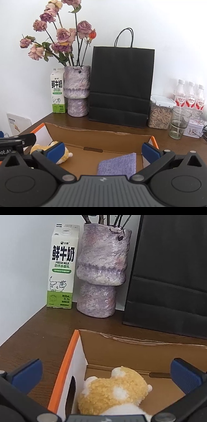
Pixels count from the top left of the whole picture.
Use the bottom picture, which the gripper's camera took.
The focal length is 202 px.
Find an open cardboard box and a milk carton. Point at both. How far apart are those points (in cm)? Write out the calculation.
Open cardboard box: pixel (135, 345), depth ≈ 32.2 cm
Milk carton: pixel (62, 270), depth ≈ 52.6 cm
Difference in the image plane ≈ 23.4 cm
Depth difference = 52.6 − 32.2 = 20.4 cm
Straight-line distance = √(difference in the image plane² + depth difference²) = √(23.4² + 20.4²) = 31.0 cm
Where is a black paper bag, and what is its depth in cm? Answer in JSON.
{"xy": [181, 270], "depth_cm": 47.2}
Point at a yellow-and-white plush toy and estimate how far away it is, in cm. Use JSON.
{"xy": [114, 391], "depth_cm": 21.4}
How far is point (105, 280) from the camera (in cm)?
49.2
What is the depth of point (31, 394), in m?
0.26
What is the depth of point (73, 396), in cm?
22.5
